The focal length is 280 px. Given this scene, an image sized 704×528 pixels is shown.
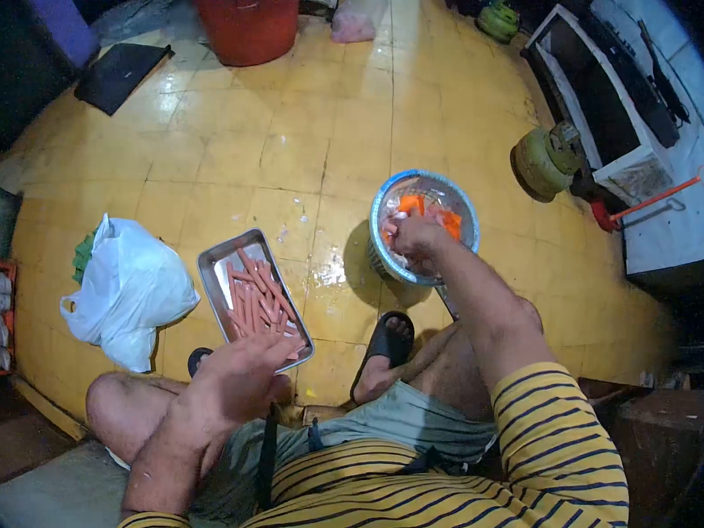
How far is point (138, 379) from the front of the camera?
304mm

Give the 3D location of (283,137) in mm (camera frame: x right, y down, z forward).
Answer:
(-208, -396, 775)

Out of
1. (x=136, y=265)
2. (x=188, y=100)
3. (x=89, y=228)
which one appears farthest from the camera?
(x=188, y=100)

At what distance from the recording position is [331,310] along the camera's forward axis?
2.371 ft

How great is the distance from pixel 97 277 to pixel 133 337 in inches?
7.58

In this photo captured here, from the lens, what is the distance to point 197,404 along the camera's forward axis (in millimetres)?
220

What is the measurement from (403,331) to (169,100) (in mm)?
1140

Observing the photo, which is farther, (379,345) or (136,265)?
(379,345)

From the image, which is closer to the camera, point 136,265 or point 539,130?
point 136,265

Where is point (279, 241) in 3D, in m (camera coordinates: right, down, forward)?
(-0.196, -0.062, 0.733)

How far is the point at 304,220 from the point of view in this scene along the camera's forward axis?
0.748 m

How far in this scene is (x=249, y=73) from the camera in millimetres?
791

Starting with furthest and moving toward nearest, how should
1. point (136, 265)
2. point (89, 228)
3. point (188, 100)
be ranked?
1. point (188, 100)
2. point (89, 228)
3. point (136, 265)

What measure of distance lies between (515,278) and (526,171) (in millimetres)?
402

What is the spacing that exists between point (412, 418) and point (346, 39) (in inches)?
50.55

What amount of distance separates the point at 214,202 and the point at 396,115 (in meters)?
0.669

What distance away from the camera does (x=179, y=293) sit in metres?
0.575

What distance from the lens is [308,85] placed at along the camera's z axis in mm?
827

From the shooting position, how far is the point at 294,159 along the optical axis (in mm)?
765

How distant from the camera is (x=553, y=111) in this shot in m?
0.953

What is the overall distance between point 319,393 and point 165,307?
456 mm

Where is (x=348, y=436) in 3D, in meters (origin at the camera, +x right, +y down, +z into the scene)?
(-0.001, 0.267, 0.367)
